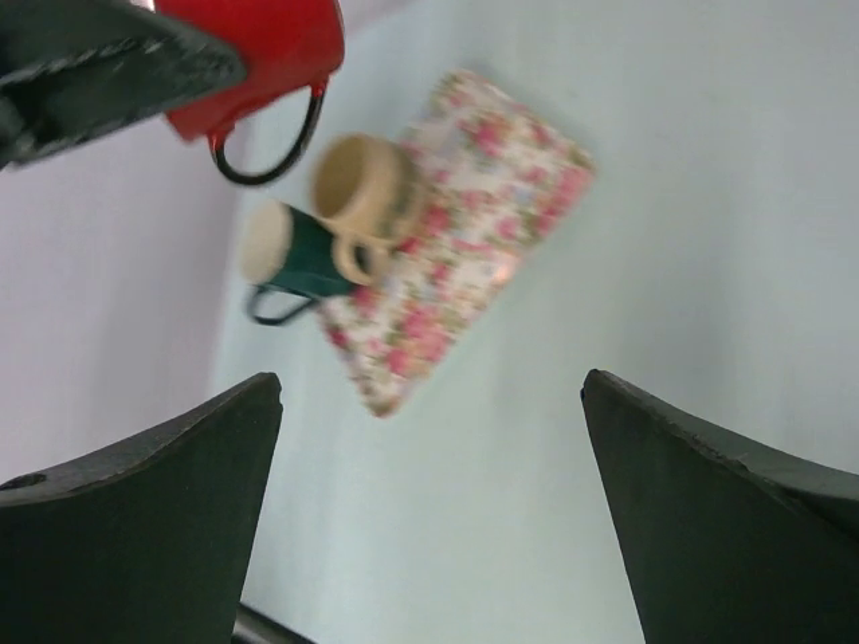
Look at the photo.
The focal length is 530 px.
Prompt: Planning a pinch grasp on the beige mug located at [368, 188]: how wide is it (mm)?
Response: 97 millimetres

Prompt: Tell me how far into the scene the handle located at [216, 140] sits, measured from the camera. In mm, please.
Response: 246 millimetres

